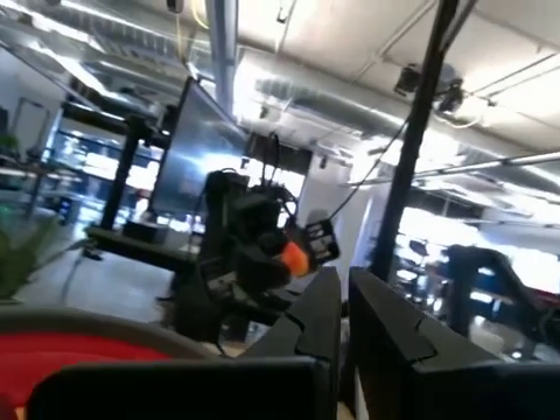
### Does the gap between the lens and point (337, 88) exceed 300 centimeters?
Yes

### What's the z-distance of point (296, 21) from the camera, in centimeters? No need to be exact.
348 centimeters

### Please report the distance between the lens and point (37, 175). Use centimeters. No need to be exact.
523 centimeters

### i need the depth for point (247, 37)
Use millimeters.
3985 millimeters

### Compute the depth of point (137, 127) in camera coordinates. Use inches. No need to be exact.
53 inches

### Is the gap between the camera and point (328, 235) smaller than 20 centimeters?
No

